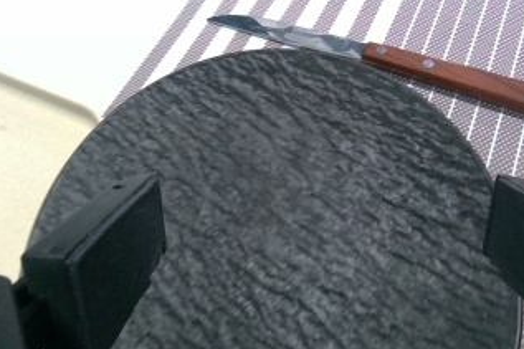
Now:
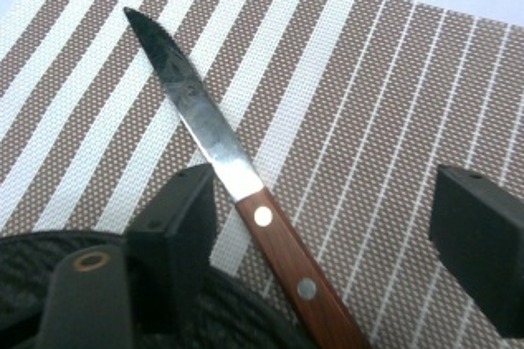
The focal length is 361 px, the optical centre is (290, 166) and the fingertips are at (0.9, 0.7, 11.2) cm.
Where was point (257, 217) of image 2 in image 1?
[378, 50]
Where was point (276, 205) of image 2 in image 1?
[387, 46]
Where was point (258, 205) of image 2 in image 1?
[376, 47]
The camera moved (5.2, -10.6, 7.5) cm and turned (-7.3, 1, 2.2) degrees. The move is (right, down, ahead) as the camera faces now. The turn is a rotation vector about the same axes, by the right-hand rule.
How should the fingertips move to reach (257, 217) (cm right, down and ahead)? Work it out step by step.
Match in image 1: (378, 50)
Lens distortion: small
Without the rotation = (378, 50) rotated by (7.3, -1, -2.2) degrees = (370, -6)
Parallax in y = -6 - 217 = -223 px
Pixels from centre = -6 - 166 = -172 px
Depth = (focal length · move down - pixels from centre · move ahead) / parallax = (361 · (-10.6) - (-172) · 7.5) / (-223) = (-3826.6 - (-1290)) / (-223) = -2536.6 / (-223) = 11.4 cm
Right of the camera = (x - centre x) · depth / focal length = (257 - 290) · 11.4 / 361 = -1.0 cm
Down from the camera = (y - centre y) · depth / focal length = (217 - 166) · 11.4 / 361 = 1.6 cm
Offset = (right, down, depth) - fingertips = (-1.0, 1.6, 11.4) - (0.9, 0.7, 11.2) = (-1.9, 0.9, 0.2) cm
Between the fingers? yes
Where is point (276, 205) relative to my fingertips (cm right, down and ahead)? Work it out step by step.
Match in image 1: (387, 46)
Lens distortion: small
Without the rotation = (387, 46) rotated by (7.3, -1, -2.2) degrees = (379, -11)
Parallax in y = -11 - 205 = -216 px
Pixels from centre = -11 - 166 = -177 px
Depth = (focal length · move down - pixels from centre · move ahead) / parallax = (361 · (-10.6) - (-177) · 7.5) / (-216) = (-3826.6 - (-1327.5)) / (-216) = -2499.1 / (-216) = 11.6 cm
Right of the camera = (x - centre x) · depth / focal length = (276 - 290) · 11.6 / 361 = -0.4 cm
Down from the camera = (y - centre y) · depth / focal length = (205 - 166) · 11.6 / 361 = 1.3 cm
Offset = (right, down, depth) - fingertips = (-0.4, 1.3, 11.6) - (0.9, 0.7, 11.2) = (-1.3, 0.6, 0.4) cm
Between the fingers? yes
